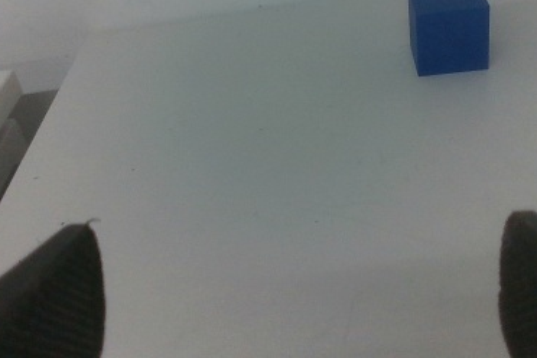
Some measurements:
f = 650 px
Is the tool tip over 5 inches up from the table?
yes
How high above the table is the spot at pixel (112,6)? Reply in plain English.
The spot at pixel (112,6) is 0.9 inches above the table.
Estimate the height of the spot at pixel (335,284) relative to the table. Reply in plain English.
Relative to the table, the height of the spot at pixel (335,284) is 0.0 inches.
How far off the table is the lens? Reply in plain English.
The lens's height over the table is 10.1 inches.
